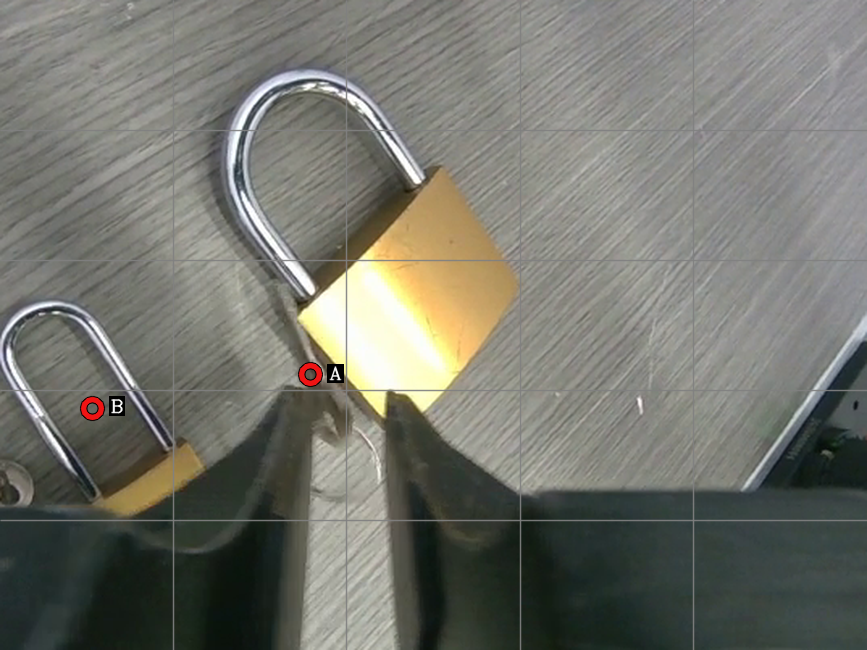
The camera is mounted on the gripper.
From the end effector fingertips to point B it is 64 mm.
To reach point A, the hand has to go left.
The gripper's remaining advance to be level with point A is 28 mm.
